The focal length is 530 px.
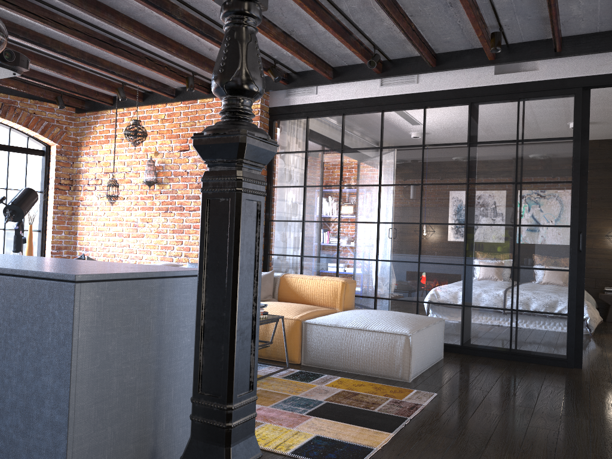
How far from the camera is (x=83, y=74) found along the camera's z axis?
5.74 m

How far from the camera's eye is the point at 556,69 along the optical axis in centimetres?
455

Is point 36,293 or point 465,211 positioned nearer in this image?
point 36,293

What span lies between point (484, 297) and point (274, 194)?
247 cm

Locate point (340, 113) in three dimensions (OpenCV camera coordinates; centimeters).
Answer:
(36, -124, 552)

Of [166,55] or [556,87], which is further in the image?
[166,55]

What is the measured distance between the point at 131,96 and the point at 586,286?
7069mm

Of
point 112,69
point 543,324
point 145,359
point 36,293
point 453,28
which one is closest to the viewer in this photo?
point 36,293

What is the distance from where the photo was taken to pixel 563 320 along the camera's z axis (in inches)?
176

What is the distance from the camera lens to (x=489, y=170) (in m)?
4.81

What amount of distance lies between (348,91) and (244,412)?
4.39 metres

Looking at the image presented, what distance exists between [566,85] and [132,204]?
4924 millimetres

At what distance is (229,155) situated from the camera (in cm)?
156

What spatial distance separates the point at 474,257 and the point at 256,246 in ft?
11.9

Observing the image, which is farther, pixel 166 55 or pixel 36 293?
pixel 166 55

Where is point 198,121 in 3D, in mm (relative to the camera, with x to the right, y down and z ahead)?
(-1252, -1292, 6152)

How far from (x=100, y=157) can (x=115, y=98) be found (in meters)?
0.78

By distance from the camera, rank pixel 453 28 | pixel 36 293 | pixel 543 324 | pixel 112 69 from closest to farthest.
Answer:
pixel 36 293 < pixel 453 28 < pixel 543 324 < pixel 112 69

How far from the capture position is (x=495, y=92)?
4.79m

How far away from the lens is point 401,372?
3.77 m

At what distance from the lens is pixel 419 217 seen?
5.08 meters

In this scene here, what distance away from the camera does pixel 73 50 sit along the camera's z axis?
5033 millimetres

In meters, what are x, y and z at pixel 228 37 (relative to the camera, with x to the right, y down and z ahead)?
(-0.23, -0.59, 1.60)
